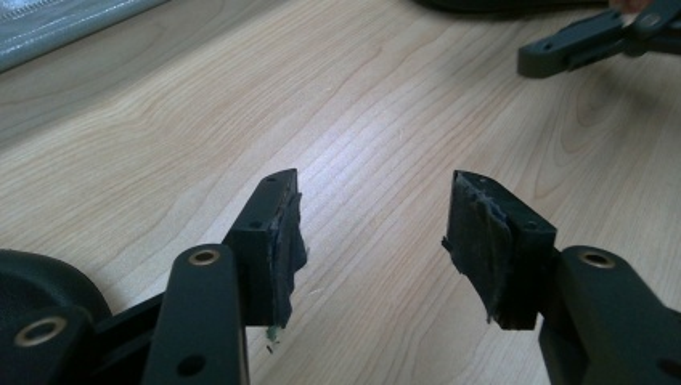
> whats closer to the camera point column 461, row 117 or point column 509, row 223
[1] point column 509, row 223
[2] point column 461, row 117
1
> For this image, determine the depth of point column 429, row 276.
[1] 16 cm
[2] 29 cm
1
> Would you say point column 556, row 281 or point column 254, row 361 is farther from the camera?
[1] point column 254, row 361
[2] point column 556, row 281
1
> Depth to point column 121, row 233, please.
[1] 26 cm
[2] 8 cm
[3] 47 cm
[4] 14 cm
4
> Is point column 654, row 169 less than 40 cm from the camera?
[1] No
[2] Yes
2
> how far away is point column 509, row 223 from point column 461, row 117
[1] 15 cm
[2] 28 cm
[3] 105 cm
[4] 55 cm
1
